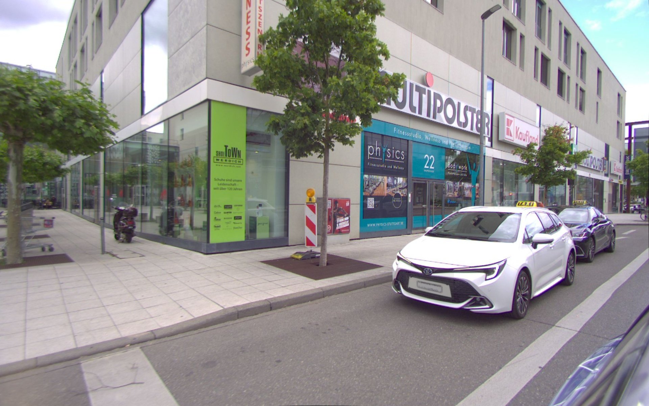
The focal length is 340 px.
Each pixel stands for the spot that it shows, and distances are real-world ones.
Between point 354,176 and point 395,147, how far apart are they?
102 inches

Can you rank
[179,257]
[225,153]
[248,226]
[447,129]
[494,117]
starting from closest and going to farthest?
[179,257] → [225,153] → [248,226] → [447,129] → [494,117]

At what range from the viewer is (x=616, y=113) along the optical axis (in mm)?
40531

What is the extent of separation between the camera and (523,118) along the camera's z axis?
66.3ft

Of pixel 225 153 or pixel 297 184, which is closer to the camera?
pixel 225 153

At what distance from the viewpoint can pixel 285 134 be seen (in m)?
7.08

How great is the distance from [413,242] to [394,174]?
7.89 meters

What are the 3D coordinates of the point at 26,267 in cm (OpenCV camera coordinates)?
(-588, 131, 672)

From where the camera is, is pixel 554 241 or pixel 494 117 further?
pixel 494 117

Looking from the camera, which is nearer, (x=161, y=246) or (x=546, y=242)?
(x=546, y=242)

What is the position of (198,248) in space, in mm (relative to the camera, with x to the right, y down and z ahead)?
(-3052, 1200, 8441)

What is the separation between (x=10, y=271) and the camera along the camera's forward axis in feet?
20.6

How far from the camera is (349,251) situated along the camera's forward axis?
8858 millimetres

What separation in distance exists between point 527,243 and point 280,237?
244 inches

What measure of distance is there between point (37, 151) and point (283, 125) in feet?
39.0

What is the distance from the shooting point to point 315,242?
8.19m

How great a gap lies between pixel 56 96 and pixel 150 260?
379 cm

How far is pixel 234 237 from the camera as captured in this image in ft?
28.2

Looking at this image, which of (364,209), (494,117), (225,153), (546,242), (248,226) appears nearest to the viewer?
(546,242)

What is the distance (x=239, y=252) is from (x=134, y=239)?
212 inches

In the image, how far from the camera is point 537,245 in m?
4.85

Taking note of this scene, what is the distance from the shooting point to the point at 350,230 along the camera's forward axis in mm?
11204

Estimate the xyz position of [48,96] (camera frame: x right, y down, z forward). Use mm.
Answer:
(-5734, -2079, 7072)
